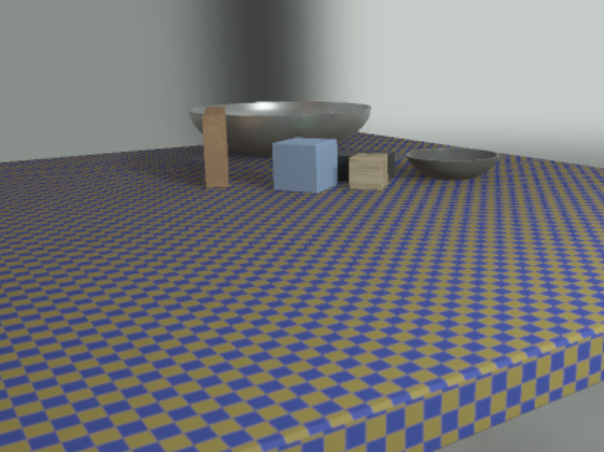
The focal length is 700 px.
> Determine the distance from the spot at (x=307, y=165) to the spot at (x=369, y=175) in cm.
6.1 centimetres
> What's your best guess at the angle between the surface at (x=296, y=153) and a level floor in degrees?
90°
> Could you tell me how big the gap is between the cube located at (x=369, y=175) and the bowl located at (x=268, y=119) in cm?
14.1 centimetres
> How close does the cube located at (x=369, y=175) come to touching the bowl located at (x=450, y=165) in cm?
3.3 centimetres
